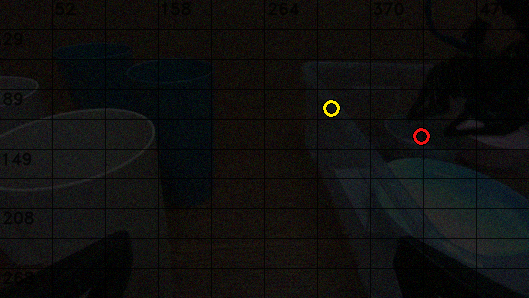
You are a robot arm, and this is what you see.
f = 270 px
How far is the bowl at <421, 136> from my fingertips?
~428 mm
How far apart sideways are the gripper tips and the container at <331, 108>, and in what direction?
right by 72 mm
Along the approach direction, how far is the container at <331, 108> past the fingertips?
~212 mm
